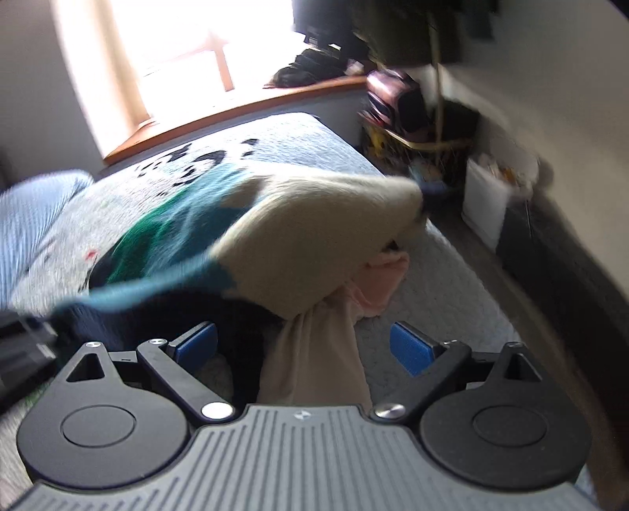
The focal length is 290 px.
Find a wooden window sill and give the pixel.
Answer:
(242, 107)

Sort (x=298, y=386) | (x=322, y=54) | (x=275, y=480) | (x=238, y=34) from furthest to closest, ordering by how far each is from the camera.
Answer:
1. (x=238, y=34)
2. (x=322, y=54)
3. (x=298, y=386)
4. (x=275, y=480)

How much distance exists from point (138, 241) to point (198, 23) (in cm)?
203.4

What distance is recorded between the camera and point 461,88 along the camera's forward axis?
88.2 centimetres

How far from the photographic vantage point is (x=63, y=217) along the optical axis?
68.7 cm

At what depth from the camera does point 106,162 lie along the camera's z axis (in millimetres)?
1256

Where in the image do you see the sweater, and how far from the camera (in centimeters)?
[307, 244], 23.6 centimeters

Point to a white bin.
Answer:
(488, 197)

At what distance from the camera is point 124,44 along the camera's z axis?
132.7 centimetres

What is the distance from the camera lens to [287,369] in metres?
0.228

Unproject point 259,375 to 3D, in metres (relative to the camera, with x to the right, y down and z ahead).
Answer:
(-0.037, 0.095, 0.228)

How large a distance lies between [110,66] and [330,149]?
75.79 inches

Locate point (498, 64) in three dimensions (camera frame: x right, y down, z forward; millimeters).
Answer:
(634, -640, 631)

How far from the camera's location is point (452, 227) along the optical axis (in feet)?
3.299

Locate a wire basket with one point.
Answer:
(409, 130)

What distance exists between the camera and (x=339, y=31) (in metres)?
0.816

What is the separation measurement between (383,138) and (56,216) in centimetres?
133.1

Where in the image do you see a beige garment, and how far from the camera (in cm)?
[315,362], 23.3 cm

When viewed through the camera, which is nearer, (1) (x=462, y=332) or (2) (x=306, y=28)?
(1) (x=462, y=332)

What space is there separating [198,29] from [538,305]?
2.405 metres

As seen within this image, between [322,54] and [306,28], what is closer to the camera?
[306,28]

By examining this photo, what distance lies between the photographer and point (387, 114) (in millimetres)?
1032
